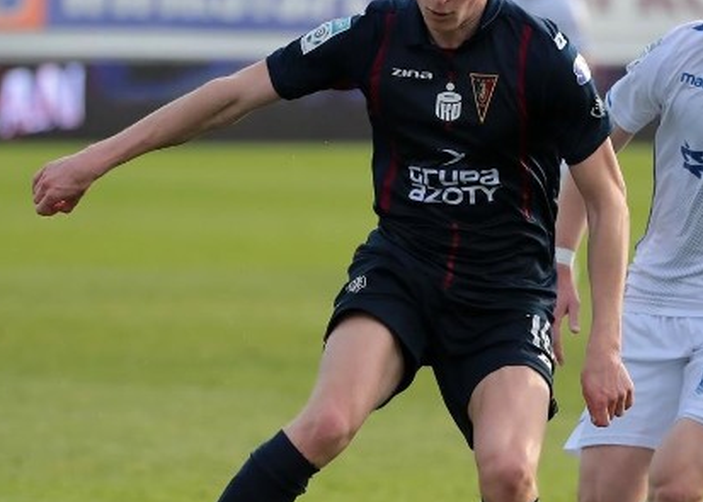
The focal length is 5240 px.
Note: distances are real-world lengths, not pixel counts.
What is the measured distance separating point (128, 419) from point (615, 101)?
34.6 ft

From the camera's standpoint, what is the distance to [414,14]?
12449mm

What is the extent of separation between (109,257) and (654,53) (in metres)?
26.1

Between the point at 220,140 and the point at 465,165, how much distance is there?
176 feet

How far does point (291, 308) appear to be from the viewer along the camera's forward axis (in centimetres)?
3268

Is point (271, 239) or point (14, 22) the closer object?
point (271, 239)

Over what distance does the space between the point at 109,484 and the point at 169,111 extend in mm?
8104

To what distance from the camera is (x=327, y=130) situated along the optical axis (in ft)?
211

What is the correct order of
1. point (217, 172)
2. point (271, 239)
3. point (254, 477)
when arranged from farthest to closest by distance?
point (217, 172) → point (271, 239) → point (254, 477)

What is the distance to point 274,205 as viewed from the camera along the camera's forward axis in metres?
48.0

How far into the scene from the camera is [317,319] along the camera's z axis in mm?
31654

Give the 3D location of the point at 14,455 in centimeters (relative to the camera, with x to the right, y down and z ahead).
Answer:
(-139, 84, 2160)

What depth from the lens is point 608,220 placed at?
12.2 meters

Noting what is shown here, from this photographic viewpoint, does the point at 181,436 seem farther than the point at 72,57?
No

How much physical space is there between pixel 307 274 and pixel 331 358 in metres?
24.6

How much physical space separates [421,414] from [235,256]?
14484 millimetres

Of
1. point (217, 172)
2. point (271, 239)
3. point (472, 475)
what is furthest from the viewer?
point (217, 172)

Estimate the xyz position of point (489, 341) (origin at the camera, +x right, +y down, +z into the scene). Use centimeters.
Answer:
(33, 21, 1247)

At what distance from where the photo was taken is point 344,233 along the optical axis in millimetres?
43259

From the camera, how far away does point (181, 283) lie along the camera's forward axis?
35643 mm

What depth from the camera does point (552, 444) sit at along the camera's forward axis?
75.6ft

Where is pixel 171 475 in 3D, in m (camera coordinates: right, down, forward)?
(-0.71, 0.89, 20.70)

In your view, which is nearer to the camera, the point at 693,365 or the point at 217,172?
the point at 693,365
